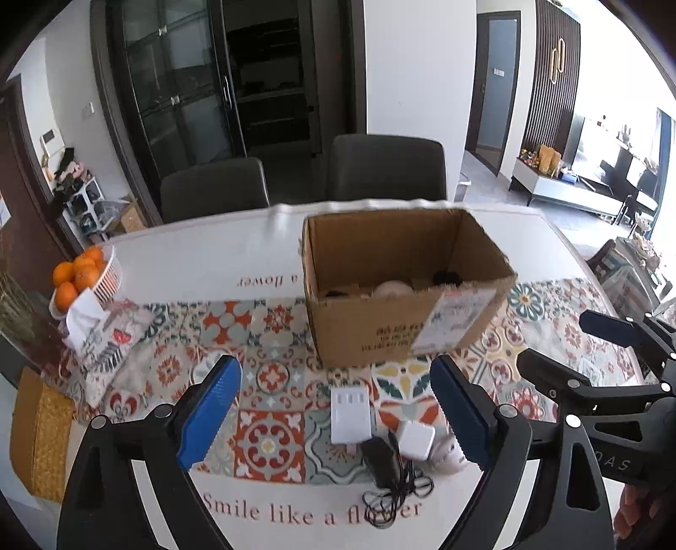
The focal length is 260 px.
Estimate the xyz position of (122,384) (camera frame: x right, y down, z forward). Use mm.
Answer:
(-389, 176, 331)

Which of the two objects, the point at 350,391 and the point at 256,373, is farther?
the point at 256,373

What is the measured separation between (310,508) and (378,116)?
1521mm

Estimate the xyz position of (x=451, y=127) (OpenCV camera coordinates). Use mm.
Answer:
(668, -921, 1185)

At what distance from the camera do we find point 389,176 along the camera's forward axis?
0.75m

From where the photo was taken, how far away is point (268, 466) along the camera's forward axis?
0.878ft

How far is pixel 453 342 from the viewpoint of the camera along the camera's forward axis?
0.33 m

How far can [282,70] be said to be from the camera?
237.0 cm

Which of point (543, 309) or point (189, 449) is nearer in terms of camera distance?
point (189, 449)

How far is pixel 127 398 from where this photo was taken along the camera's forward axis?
0.31 m

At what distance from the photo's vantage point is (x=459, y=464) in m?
0.23

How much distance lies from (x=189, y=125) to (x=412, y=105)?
1.33m

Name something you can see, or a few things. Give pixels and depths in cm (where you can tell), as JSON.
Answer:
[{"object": "white power strip", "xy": [351, 415], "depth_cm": 29.8}, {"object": "open cardboard box", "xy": [380, 322], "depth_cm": 26.9}, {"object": "grey oval mouse", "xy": [450, 457], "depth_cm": 23.7}, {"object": "yellow mat", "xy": [40, 432]}, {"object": "tissue pack", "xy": [97, 330]}, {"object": "white square charger", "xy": [417, 440], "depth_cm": 25.8}]

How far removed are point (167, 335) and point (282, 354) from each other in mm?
232

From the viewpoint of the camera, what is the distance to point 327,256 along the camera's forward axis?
38.9 centimetres

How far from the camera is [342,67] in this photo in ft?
3.56

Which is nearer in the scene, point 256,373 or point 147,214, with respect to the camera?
point 256,373

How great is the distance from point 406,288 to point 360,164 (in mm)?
516
